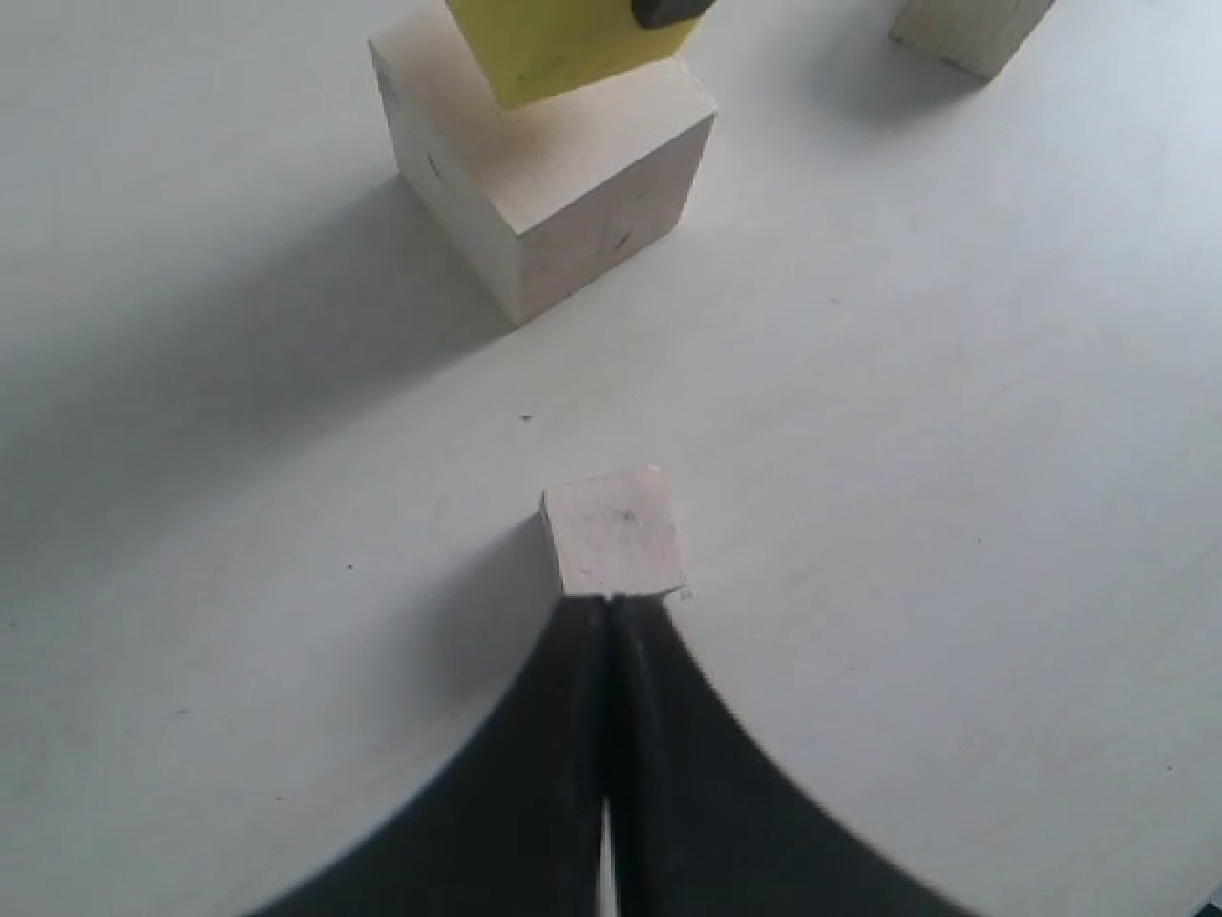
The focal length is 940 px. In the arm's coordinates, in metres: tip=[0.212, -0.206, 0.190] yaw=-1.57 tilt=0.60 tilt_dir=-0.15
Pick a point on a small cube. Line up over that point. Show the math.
Small cube: pixel (615, 533)
Spot straight below the gripper: (550, 652)
Offset right in the image ≈ 0.019 m
Offset up in the image ≈ 0.036 m
Image right, in the arm's axes = (cos(yaw), sin(yaw)) = (cos(-1.57), sin(-1.57)) = (0.001, -1.000)
Image up, in the arm's axes = (-sin(yaw), cos(yaw)) = (1.000, 0.001)
Move = offset right · image right + offset up · image up = 0.019 · (0.001, -1.000) + 0.036 · (1.000, 0.001) = (0.036, -0.019) m
Target = tip + move = (0.212, -0.206) + (0.036, -0.019) = (0.248, -0.225) m
Length of the move = √(0.036² + (-0.019)²) = 0.041 m
Lined up before the move (within 0.02 m)? 0.041 ≥ 0.02, so no
